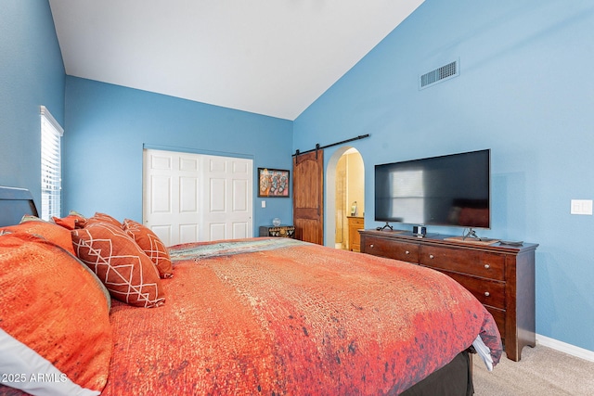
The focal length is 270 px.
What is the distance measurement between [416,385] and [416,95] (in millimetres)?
3148

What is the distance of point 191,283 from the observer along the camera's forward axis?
1331 mm

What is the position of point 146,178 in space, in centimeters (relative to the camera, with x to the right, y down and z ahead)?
(-233, -30, 419)

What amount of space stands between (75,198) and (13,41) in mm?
2577

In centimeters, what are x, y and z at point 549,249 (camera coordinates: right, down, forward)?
(215, 44, 231)

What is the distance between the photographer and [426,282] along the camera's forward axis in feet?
4.62

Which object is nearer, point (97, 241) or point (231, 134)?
point (97, 241)

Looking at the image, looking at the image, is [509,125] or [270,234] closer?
[509,125]

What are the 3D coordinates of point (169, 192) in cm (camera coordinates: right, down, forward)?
(-206, -9, 437)

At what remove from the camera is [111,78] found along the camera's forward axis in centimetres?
378

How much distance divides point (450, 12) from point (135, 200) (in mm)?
4753

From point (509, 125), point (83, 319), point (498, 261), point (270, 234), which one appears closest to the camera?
point (83, 319)

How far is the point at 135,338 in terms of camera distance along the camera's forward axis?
804 mm

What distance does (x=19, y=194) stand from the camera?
65.9 inches

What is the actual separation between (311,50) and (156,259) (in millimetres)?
3465

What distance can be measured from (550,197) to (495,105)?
3.27 feet

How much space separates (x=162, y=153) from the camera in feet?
14.1

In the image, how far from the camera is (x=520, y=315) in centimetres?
213

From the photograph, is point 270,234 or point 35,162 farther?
point 270,234

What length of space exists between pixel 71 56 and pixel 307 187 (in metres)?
3.79

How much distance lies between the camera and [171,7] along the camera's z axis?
9.34 feet

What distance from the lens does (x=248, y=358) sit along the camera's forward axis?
2.59ft

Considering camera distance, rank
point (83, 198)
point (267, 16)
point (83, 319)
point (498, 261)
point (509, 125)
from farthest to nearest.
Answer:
point (83, 198) > point (267, 16) > point (509, 125) > point (498, 261) > point (83, 319)
